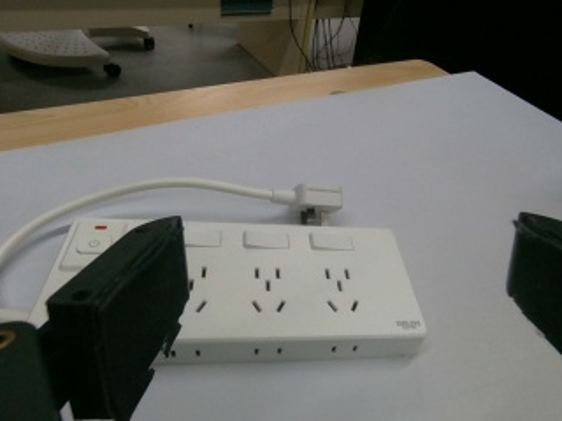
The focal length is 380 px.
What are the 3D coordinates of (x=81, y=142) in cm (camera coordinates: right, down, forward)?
(-17.3, -5.9, 34.3)

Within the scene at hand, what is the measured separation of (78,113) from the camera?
411 mm

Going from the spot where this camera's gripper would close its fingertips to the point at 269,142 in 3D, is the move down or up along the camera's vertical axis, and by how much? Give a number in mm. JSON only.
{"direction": "up", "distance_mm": 74}

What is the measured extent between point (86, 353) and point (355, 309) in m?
0.180

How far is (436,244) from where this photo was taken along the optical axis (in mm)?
304

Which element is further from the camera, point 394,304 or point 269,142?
point 269,142

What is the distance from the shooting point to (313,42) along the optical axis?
1689 mm

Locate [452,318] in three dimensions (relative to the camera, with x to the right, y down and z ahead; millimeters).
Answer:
(118, 75, 254)

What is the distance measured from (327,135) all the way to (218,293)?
0.237 meters

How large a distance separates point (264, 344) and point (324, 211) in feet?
0.391

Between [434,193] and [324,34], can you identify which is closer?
[434,193]

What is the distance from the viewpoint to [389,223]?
1.034 ft

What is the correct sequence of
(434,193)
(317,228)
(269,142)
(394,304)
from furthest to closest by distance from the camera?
1. (269,142)
2. (434,193)
3. (317,228)
4. (394,304)

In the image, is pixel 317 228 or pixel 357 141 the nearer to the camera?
pixel 317 228

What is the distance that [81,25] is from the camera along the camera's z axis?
1.248 meters

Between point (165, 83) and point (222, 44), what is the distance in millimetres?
542

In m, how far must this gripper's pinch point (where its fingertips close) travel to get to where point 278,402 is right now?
0.134

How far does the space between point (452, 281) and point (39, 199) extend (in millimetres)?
311

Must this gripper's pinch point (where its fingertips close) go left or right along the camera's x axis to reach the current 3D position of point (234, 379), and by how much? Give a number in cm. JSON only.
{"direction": "left", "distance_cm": 4.3}

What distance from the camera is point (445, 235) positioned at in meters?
0.313

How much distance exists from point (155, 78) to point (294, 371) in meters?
1.760

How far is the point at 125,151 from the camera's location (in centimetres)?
34.2

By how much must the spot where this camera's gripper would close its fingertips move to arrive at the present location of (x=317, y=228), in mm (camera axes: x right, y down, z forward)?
(8, 5, 153)

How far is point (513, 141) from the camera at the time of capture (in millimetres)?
446

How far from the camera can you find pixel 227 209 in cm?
30.5

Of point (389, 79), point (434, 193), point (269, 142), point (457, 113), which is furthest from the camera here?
point (389, 79)

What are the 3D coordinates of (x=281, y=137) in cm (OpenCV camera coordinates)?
(0.2, -7.4, 38.7)
